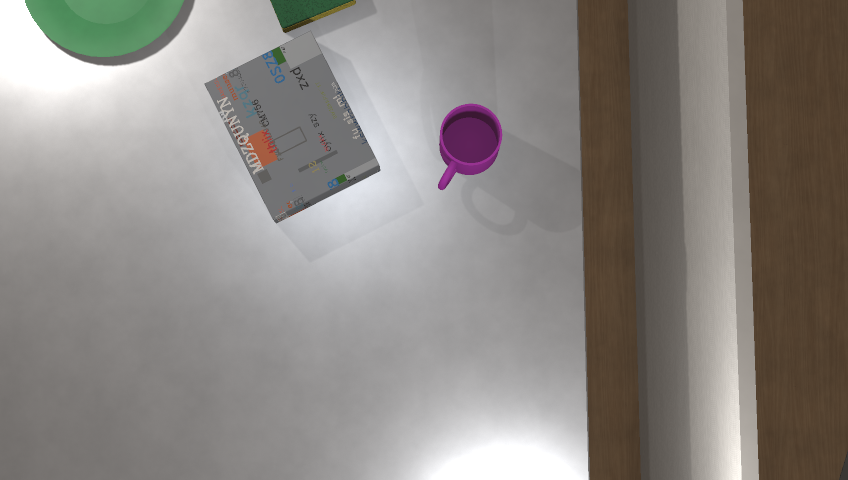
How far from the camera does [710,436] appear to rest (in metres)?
2.296

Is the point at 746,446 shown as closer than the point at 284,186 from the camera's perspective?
Yes

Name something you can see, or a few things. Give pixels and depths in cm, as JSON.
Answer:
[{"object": "mug", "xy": [468, 141], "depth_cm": 238.0}]

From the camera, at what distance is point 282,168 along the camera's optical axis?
231.9 cm

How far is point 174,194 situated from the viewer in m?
2.377

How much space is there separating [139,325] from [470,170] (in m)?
0.482

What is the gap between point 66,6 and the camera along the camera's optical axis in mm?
2396

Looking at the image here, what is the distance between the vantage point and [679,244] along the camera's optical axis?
2.543 metres

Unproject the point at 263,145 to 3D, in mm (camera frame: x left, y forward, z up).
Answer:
(208, 2321, 123)

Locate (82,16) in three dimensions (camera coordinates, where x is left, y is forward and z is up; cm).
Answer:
(45.7, 239.5, 29.9)

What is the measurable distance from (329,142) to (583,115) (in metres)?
0.879

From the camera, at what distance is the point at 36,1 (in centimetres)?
238.6

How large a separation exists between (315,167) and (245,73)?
154mm

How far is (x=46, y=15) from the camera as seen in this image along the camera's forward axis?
7.825 feet

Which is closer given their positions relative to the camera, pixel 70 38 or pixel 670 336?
pixel 70 38

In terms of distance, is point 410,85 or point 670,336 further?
point 670,336

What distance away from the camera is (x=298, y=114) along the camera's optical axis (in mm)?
2325

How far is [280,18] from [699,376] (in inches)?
28.79
